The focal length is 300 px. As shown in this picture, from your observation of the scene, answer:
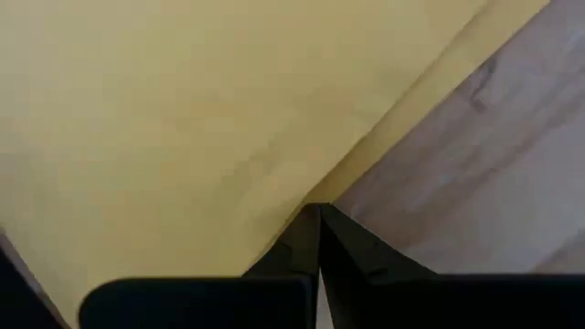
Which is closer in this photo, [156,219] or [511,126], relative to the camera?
[511,126]

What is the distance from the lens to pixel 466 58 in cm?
10.1

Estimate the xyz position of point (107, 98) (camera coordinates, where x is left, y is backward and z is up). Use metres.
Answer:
(0.084, -0.131, 0.031)

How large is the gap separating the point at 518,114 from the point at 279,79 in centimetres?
8.4

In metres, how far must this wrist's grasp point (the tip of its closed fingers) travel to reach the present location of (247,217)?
0.032

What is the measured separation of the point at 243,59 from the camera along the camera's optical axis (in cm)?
11.6

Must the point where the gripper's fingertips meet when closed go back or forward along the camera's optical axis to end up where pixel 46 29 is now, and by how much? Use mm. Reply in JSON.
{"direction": "forward", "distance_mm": 26}

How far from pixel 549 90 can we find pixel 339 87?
69mm

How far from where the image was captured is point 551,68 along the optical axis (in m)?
0.097

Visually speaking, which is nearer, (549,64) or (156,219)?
(549,64)

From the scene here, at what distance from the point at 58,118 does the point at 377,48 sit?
14.6cm

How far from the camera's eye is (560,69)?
9.6 centimetres

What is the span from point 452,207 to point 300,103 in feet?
0.219

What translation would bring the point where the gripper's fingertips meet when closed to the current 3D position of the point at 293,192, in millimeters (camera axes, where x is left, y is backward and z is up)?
(10, -6, 9)

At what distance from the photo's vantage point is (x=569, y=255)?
0.099 m

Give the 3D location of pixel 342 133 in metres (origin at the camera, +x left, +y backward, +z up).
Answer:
(-0.018, -0.110, 0.012)

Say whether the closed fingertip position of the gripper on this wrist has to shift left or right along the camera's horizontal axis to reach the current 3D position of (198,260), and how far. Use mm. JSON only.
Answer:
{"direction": "left", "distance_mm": 51}

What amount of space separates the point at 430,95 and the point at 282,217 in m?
0.071

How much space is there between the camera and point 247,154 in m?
0.118

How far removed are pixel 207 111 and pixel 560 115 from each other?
0.412 ft

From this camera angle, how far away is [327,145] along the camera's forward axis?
0.365ft

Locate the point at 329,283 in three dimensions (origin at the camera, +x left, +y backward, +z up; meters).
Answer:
(-0.010, -0.088, -0.035)

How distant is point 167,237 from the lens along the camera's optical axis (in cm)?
13.0

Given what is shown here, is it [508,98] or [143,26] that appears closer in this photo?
[508,98]

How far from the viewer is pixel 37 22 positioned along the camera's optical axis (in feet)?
0.449
